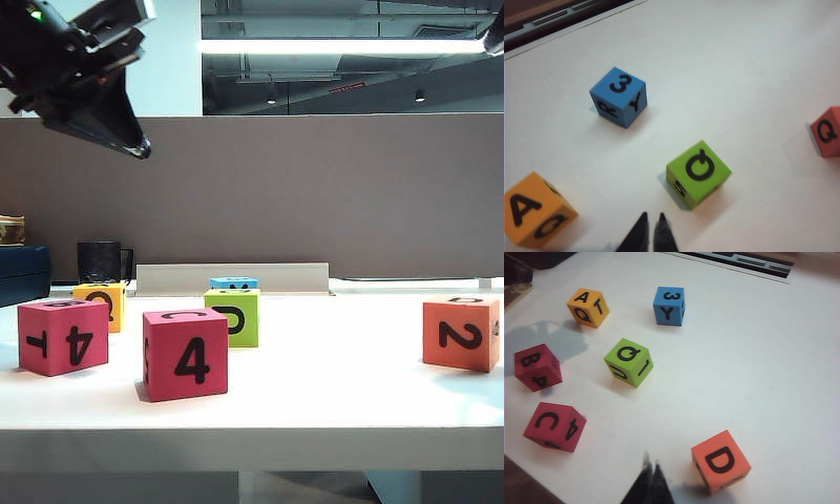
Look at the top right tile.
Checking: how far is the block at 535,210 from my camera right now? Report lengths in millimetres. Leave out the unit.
224
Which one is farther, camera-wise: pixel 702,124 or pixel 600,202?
pixel 702,124
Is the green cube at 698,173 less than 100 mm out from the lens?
nope
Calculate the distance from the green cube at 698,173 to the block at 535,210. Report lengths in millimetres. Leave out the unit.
160
